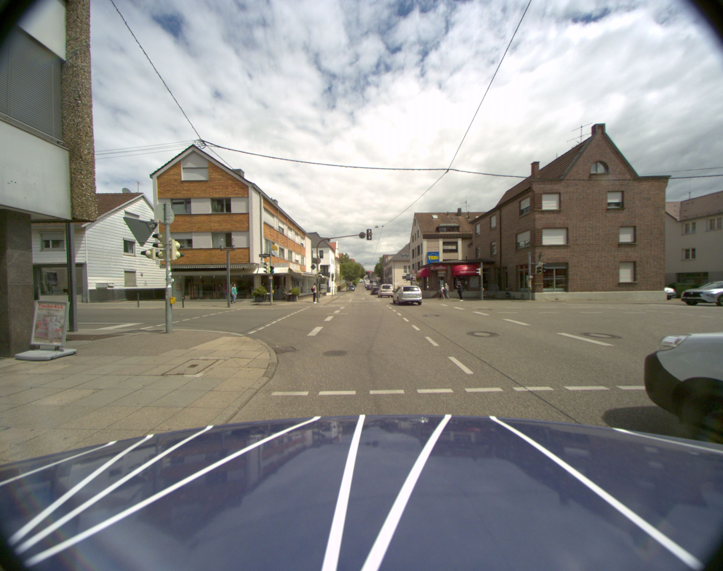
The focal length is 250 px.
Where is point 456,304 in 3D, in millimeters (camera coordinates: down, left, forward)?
(1288, -7626, 20610)

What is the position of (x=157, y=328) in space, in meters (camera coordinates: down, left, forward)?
(1.54, 7.81, 9.66)

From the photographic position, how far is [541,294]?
2123 centimetres

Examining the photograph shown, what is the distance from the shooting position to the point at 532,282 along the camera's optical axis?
851 inches

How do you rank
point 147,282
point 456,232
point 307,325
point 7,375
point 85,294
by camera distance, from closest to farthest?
1. point 7,375
2. point 307,325
3. point 85,294
4. point 147,282
5. point 456,232

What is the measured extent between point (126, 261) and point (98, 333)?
1893 cm

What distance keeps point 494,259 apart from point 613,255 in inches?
373

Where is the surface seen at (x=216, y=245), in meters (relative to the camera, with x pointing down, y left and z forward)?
(-3.57, 12.18, 21.18)

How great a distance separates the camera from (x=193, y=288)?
75.3ft

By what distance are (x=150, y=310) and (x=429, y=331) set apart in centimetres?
1783

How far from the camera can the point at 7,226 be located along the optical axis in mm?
4897

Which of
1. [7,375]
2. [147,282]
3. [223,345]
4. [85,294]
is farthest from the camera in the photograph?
[147,282]

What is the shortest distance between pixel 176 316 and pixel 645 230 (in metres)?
34.5

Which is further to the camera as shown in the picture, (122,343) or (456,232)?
(456,232)

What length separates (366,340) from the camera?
7.65 meters

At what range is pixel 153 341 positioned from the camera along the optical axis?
7.18 metres

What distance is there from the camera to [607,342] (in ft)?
23.0

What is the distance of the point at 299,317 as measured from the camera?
41.1 ft

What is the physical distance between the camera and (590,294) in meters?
21.2

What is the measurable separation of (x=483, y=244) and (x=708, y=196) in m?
22.0

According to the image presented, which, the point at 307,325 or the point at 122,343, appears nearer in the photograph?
the point at 122,343

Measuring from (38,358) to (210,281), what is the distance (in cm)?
2396

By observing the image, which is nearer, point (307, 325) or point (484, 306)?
point (307, 325)
